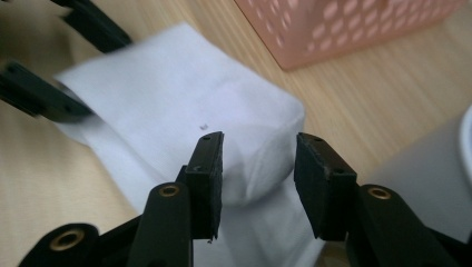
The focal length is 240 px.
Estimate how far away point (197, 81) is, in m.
0.155
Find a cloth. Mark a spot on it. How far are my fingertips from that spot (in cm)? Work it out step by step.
Where the fingertips would meet: at (254, 147), depth ~ 11.2 cm
Cloth: at (168, 90), depth ~ 14.6 cm
Forward = object depth - fingertip depth = 14.6 - 11.2 = 3.4 cm
Right of the fingertips ~ -4.9 cm
Down from the fingertips ~ -3.2 cm
Straight-line distance = sqrt(forward**2 + right**2 + down**2) = sqrt(3.4**2 + (-4.9)**2 + (-3.2)**2) = 6.8 cm
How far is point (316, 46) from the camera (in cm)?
16.7
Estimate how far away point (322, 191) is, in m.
0.073
